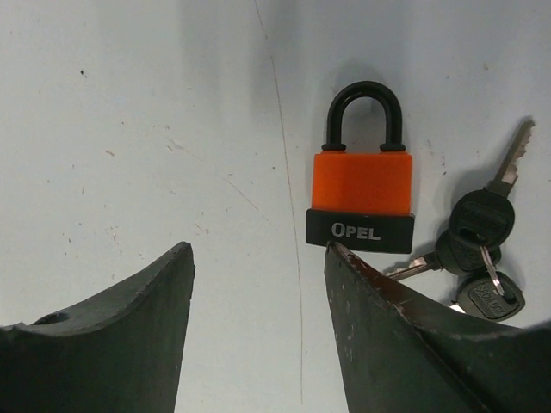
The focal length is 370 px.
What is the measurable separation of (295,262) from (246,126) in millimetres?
76

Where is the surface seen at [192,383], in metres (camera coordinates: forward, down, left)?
(0.237, 0.115, 0.054)

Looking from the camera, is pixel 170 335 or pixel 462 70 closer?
pixel 170 335

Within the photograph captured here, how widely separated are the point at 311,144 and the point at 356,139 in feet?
0.073

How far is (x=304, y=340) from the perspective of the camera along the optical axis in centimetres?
20.2

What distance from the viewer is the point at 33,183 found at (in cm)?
26.5

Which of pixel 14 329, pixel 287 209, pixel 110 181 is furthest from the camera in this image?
pixel 110 181

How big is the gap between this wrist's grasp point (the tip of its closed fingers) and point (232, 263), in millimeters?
66

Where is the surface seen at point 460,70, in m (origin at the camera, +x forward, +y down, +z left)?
(0.155, -0.056, -0.076)

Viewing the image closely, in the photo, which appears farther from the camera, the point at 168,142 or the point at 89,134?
the point at 89,134

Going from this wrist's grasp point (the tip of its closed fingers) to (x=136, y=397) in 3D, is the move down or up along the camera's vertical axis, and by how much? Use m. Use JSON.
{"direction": "down", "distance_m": 0.024}

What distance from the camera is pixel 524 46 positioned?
0.146 metres

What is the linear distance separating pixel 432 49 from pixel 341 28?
41 mm

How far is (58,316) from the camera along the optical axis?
0.076 metres

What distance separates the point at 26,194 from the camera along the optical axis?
0.887 feet

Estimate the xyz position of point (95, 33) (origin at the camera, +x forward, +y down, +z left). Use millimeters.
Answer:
(222, -106, 110)

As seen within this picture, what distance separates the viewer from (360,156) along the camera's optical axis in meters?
0.158

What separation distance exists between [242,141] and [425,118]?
89 millimetres

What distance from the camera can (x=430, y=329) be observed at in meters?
0.065

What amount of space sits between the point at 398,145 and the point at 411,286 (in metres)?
0.067

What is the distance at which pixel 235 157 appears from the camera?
20.0 centimetres

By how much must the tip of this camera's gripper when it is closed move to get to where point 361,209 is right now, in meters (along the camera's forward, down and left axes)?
(0.009, -0.016, -0.043)

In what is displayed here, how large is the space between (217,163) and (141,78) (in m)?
0.070

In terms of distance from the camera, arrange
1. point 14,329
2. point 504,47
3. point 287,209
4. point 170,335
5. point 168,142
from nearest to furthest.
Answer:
point 14,329 → point 170,335 → point 504,47 → point 287,209 → point 168,142

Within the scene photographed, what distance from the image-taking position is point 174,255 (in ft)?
0.396

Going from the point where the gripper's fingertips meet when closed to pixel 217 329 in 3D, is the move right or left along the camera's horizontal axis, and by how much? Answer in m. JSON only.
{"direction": "left", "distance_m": 0.029}

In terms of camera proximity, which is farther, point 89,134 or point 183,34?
point 89,134
